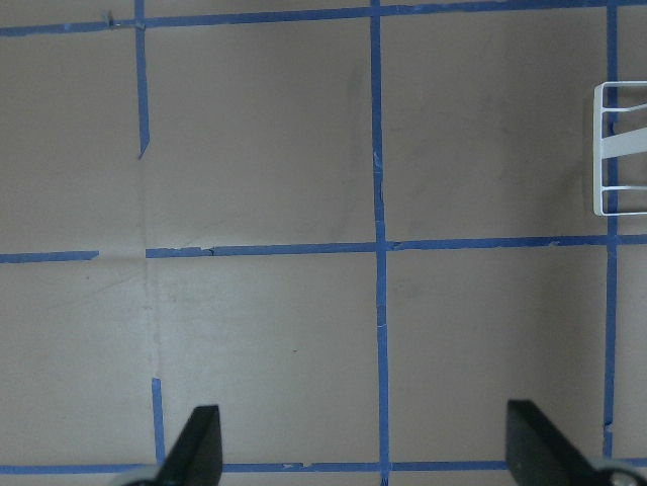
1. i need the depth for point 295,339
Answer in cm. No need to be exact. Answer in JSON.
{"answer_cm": 51}
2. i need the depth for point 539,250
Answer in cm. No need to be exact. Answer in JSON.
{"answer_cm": 49}
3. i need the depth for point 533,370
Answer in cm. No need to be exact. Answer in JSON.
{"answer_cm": 50}
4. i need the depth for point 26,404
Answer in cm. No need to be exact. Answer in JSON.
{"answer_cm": 52}
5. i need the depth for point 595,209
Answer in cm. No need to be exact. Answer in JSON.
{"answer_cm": 48}
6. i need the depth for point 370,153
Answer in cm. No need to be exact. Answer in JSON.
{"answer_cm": 49}
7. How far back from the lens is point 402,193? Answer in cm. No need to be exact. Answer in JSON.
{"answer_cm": 49}
